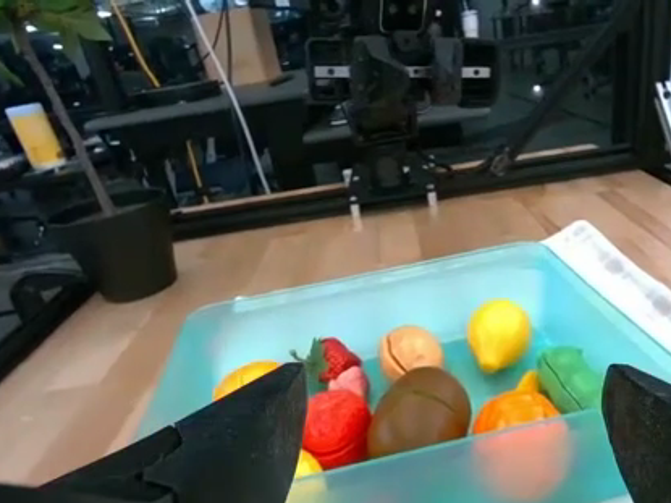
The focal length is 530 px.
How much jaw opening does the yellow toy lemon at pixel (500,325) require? Maybe 4.2 centimetres.
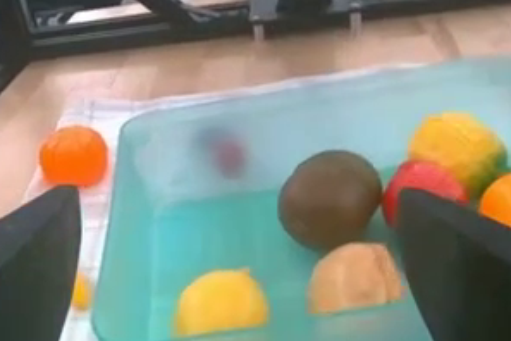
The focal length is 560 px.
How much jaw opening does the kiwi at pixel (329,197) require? Maybe 4.8 centimetres.
